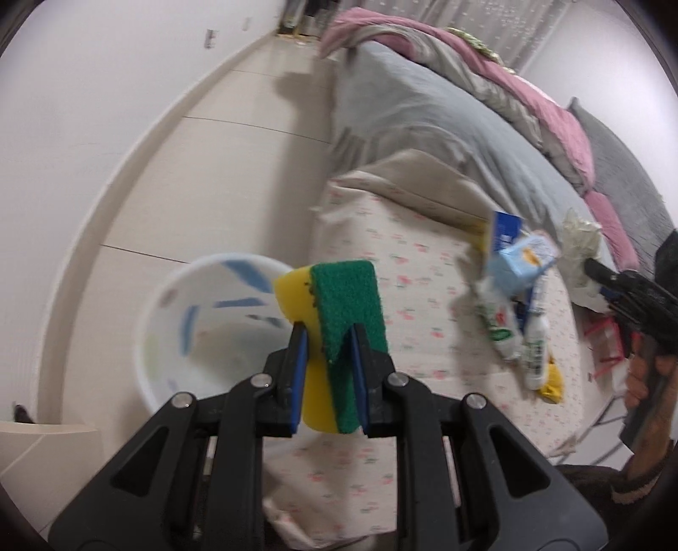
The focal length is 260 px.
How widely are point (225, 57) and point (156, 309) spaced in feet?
4.270

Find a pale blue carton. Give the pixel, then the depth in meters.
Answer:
(526, 259), 0.239 meters

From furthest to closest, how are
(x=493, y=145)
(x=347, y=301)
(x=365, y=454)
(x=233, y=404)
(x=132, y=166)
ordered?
(x=132, y=166) → (x=493, y=145) → (x=365, y=454) → (x=347, y=301) → (x=233, y=404)

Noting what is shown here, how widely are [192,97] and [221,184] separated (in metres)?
0.482

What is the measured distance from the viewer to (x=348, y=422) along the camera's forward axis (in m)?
0.112

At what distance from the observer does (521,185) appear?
0.329 meters

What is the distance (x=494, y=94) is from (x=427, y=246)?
1.002 m

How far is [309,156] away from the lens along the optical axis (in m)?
0.822

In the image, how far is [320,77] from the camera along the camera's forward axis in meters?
1.260

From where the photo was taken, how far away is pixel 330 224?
32.8cm

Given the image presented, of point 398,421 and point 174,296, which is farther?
point 174,296

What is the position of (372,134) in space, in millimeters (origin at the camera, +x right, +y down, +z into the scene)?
(76, -229, 407)

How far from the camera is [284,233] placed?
0.638 m

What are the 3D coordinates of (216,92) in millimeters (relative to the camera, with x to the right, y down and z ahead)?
(-492, -762, 879)

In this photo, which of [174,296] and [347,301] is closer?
[347,301]

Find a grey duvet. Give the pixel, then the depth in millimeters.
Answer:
(424,110), 296 millimeters

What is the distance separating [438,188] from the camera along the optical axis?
0.296 meters

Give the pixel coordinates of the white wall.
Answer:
(85, 106)

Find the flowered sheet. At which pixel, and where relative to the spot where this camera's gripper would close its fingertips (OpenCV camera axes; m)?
[403, 263], offset (0.085, -0.038, 0.158)

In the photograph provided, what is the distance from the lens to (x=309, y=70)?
50.35 inches

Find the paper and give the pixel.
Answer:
(581, 237)

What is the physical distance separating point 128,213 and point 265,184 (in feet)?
1.297

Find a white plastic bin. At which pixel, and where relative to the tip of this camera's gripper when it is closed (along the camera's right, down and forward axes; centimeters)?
(170, 322), offset (-15.8, 2.1, 9.1)
